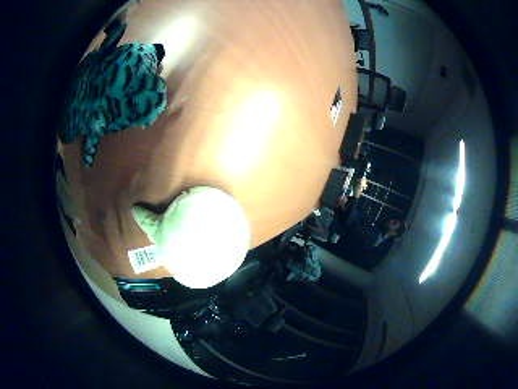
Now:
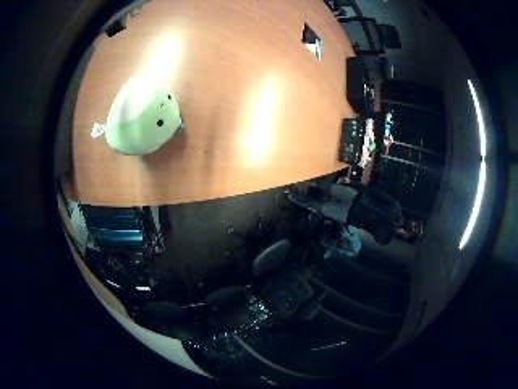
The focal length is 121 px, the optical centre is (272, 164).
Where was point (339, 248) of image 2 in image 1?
[302, 272]
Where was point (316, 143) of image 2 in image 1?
[308, 196]
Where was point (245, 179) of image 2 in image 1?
[257, 237]
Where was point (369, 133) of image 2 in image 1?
[349, 181]
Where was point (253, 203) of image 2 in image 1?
hidden
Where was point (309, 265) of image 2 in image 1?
[272, 282]
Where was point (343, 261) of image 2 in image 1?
[305, 283]
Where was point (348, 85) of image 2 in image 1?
[345, 138]
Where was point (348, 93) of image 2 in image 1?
[342, 146]
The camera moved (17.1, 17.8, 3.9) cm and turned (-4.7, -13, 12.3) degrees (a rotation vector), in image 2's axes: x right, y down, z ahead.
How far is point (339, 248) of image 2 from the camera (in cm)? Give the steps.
Same point in image 1: (302, 272)
Lens distortion: too large to triangulate
Depth ≈ 118.8 cm
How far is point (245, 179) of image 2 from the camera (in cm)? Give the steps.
Same point in image 1: (257, 237)
Lens distortion: too large to triangulate
Depth ≈ 36.1 cm
